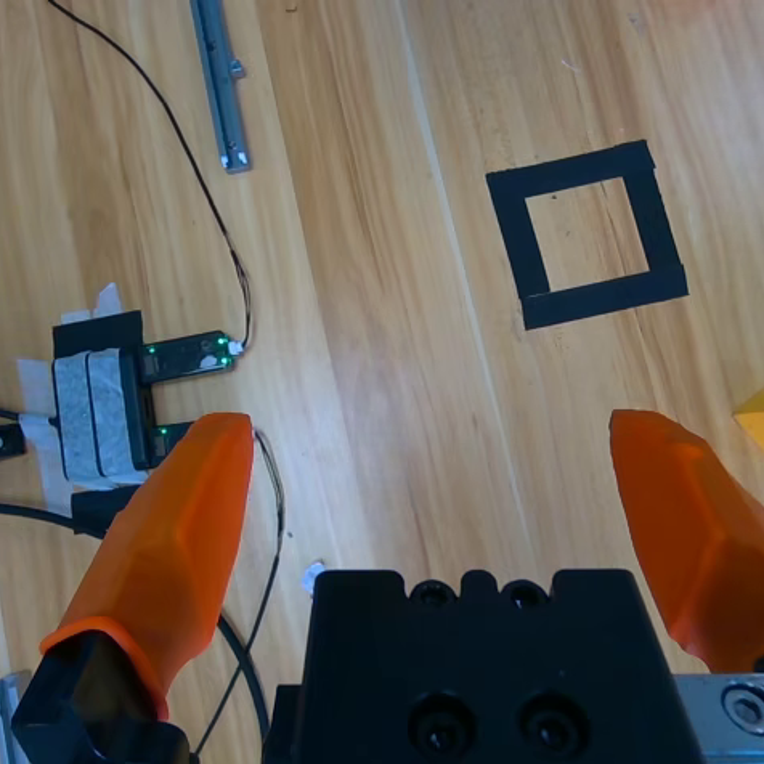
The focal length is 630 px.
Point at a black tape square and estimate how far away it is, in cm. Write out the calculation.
Pixel: (626, 161)
Edge pixels: (507, 254), (664, 215)
Apparent size = √((664 - 507)² + (254 - 215)²) = 162 px
True size ≈ 10.1 cm
Depth = focal length · true size / apparent size = 630 · 10.1 / 162 = 39.3 cm
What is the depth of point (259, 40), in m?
0.402
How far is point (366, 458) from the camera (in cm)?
37.6
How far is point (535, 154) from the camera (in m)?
0.392
